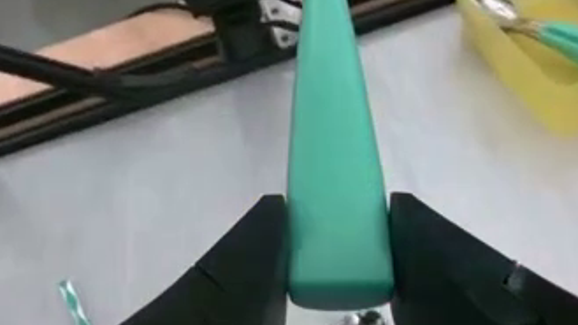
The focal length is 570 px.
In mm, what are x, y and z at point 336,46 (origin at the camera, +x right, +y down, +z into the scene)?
(11, -28, 137)

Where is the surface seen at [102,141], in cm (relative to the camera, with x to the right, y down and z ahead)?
(-20.6, -2.4, 62.2)

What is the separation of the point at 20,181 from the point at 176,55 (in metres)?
0.222

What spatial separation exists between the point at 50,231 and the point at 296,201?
518 mm

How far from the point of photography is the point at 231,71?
630mm

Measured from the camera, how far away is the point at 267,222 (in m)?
0.092

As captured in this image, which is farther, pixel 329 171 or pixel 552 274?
pixel 552 274

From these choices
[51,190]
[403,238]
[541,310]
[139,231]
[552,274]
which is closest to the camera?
[541,310]

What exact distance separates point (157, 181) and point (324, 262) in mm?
494

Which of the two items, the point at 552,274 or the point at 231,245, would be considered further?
the point at 552,274

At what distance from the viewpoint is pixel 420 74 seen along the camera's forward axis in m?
0.580

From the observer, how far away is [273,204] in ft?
0.329

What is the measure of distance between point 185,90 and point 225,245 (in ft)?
1.870

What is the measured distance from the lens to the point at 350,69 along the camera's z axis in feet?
0.427

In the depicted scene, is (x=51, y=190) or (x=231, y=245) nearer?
(x=231, y=245)

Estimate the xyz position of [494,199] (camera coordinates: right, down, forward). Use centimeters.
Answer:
(17.0, 3.0, 47.9)

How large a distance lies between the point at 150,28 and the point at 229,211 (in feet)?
1.034

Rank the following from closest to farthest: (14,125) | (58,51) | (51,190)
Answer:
(51,190), (14,125), (58,51)

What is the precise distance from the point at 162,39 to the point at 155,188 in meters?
0.225

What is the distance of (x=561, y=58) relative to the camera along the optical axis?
21.10 inches

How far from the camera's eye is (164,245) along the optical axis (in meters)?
0.521

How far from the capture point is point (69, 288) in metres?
0.509

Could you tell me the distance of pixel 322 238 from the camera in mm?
98
